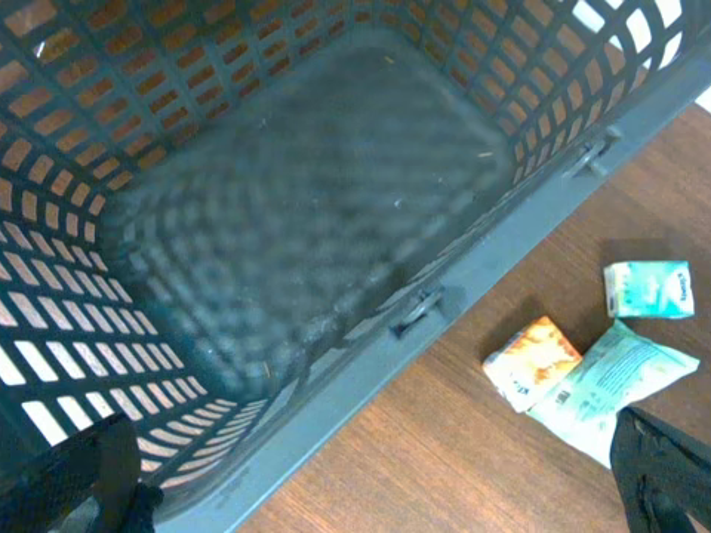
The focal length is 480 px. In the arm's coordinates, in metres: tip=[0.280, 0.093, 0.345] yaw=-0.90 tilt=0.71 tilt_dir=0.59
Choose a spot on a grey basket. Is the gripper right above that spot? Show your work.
Grey basket: at (231, 185)
Where the gripper would land: (361, 416)
Gap right in the image ≈ -0.108 m
Gap up in the image ≈ 0.179 m
Image right, in the arm's axes = (cos(yaw), sin(yaw)) = (cos(-0.90), sin(-0.90)) = (0.622, -0.783)
Image up, in the arm's axes = (-sin(yaw), cos(yaw)) = (0.783, 0.622)
Move = gap right · image right + gap up · image up = -0.108 · (0.622, -0.783) + 0.179 · (0.783, 0.622) = (0.073, 0.196) m
Target = tip + move = (0.280, 0.093) + (0.073, 0.196) = (0.353, 0.289) m
Distance to move = √(0.073² + 0.196²) = 0.209 m
Lined up (within 0.02 m)? 0.209 ≥ 0.02, so no
